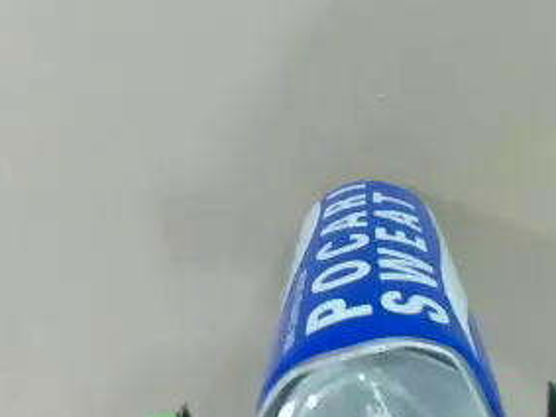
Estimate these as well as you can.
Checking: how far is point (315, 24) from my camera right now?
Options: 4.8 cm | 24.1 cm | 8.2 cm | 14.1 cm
24.1 cm
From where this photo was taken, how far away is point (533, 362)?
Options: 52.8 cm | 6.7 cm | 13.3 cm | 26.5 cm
26.5 cm
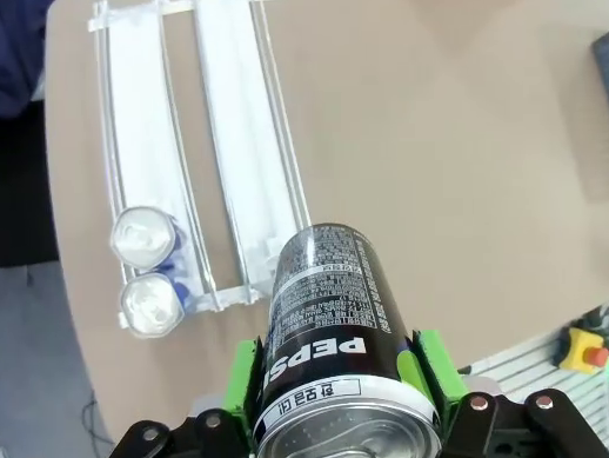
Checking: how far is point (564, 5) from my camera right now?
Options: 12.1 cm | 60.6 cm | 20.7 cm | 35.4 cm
60.6 cm
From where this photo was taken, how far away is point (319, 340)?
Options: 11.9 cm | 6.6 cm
11.9 cm
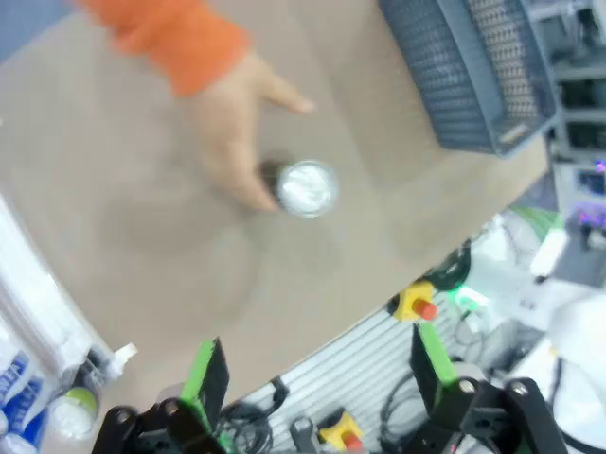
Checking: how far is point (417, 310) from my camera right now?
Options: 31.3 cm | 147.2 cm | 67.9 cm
67.9 cm
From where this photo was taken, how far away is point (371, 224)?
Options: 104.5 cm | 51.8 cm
51.8 cm
